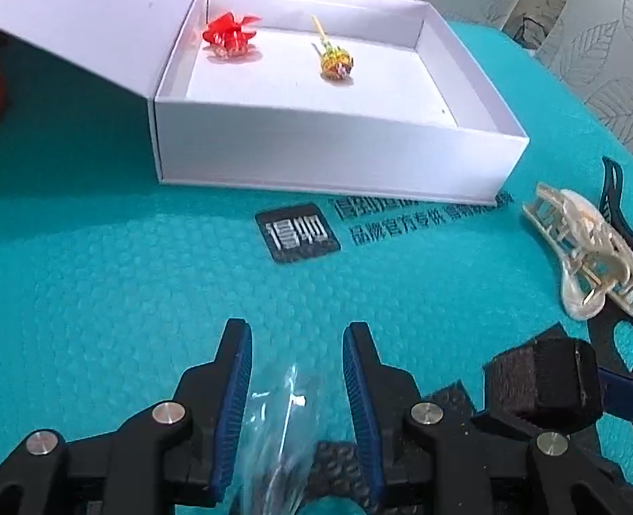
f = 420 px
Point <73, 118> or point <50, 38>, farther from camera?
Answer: point <73, 118>
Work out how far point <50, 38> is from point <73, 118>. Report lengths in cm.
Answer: 10.7cm
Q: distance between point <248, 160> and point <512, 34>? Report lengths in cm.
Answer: 204.6cm
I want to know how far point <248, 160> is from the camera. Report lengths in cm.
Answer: 22.8cm
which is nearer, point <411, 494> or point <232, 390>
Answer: point <411, 494>
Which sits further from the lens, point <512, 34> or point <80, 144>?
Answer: point <512, 34>
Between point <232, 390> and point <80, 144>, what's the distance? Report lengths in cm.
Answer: 22.7cm
